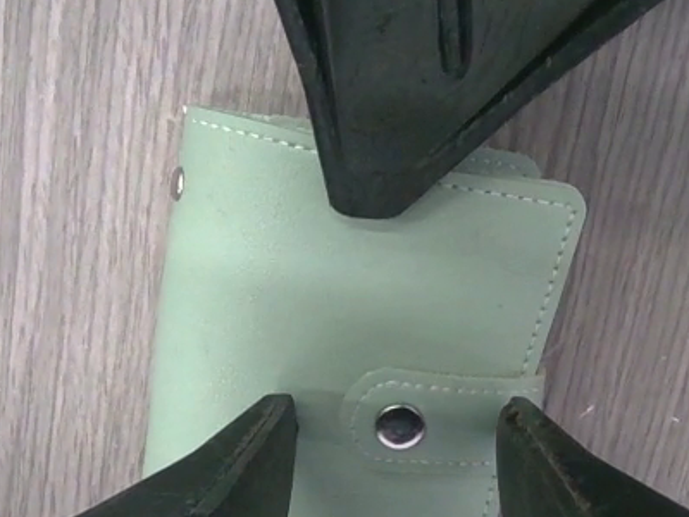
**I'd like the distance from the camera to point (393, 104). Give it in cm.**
11.9

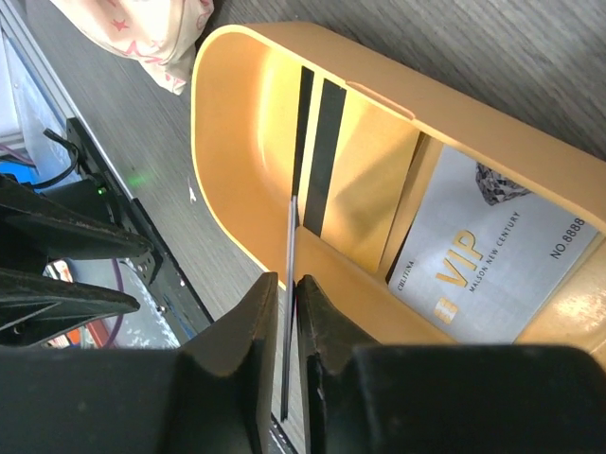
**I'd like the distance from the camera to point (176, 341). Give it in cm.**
47.2

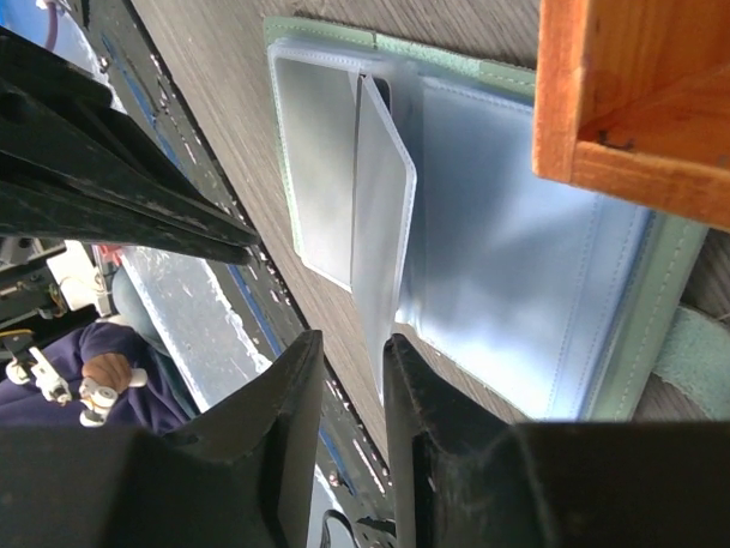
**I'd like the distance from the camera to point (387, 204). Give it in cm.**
13.6

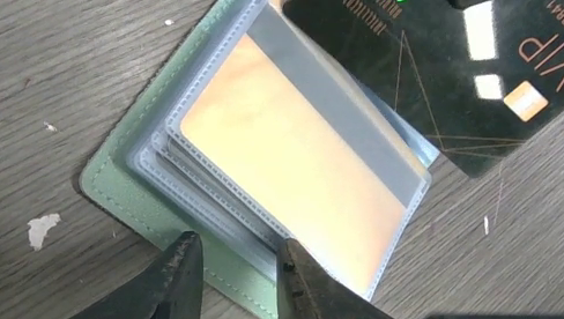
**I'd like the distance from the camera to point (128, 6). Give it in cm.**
13.7

